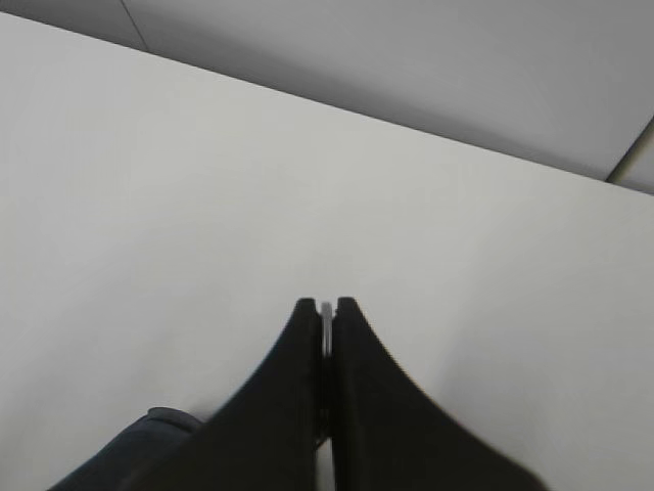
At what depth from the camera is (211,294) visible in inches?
12.07

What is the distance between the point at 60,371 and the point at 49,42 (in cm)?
28.1

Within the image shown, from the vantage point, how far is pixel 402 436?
67mm

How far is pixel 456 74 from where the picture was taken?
1.086ft

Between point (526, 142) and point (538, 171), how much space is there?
3.9 cm

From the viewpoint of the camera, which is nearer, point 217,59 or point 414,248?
point 414,248

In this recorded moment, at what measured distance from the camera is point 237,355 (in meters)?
0.29

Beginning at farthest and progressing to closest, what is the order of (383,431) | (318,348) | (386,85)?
(386,85)
(318,348)
(383,431)

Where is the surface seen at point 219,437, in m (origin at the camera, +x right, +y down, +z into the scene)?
(-0.015, 0.028, 0.068)

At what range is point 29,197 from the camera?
35.4cm

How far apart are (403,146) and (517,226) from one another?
9.2cm

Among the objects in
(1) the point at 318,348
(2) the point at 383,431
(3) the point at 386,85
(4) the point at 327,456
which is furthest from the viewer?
(3) the point at 386,85

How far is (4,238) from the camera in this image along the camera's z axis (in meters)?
0.34

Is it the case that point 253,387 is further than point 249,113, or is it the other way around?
point 249,113

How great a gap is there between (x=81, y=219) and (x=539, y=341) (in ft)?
0.97

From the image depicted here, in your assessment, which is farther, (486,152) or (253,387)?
(486,152)

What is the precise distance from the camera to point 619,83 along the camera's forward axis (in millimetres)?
281

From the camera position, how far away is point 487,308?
284mm

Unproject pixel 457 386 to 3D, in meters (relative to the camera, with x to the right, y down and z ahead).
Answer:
(0.068, 0.084, 0.266)

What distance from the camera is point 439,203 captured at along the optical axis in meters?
0.32

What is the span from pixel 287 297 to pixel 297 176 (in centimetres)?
8.6

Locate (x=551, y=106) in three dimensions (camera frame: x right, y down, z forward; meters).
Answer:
(0.140, -0.076, 0.318)

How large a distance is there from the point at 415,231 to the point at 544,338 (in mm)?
93
